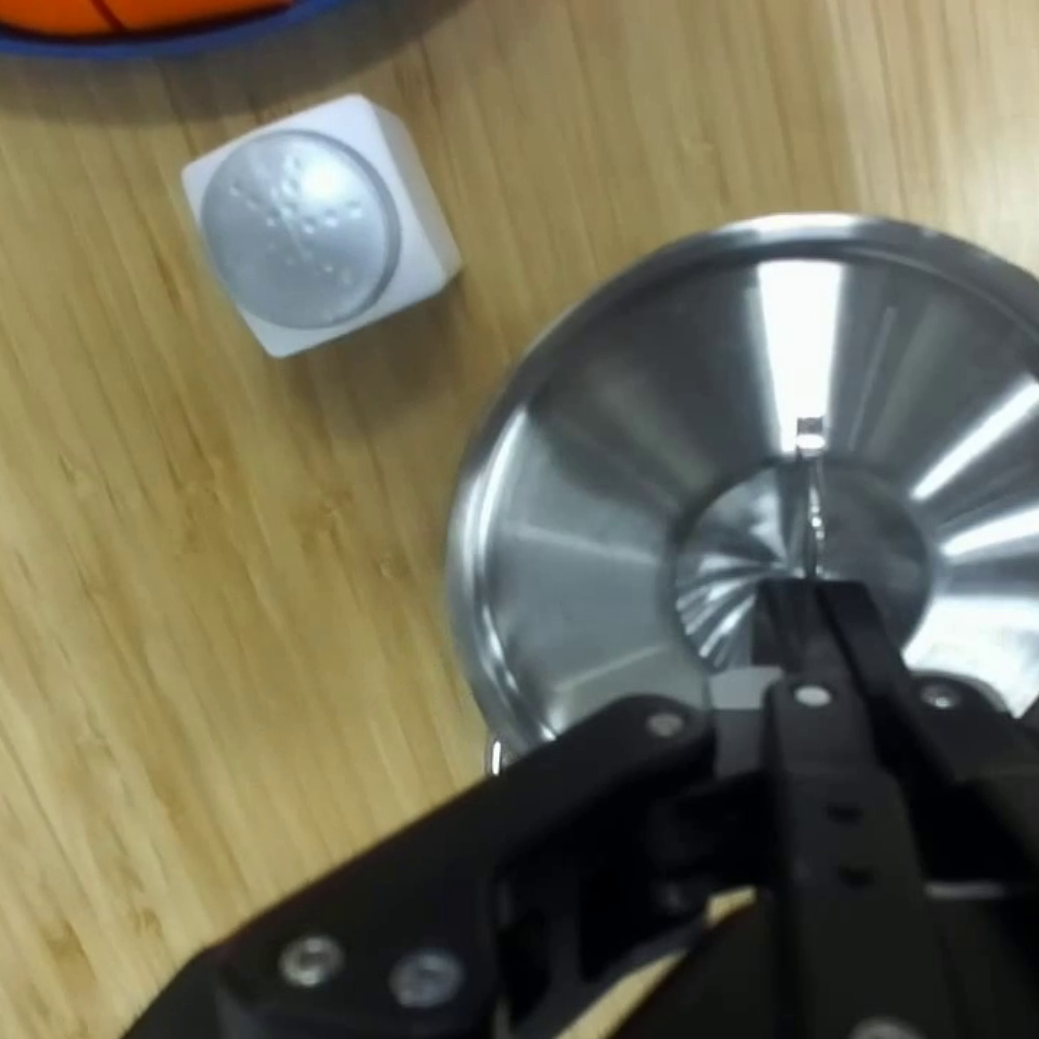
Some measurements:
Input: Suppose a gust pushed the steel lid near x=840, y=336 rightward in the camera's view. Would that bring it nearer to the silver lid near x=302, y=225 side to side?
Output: No.
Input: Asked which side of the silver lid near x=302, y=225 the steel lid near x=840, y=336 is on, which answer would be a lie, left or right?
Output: Left.
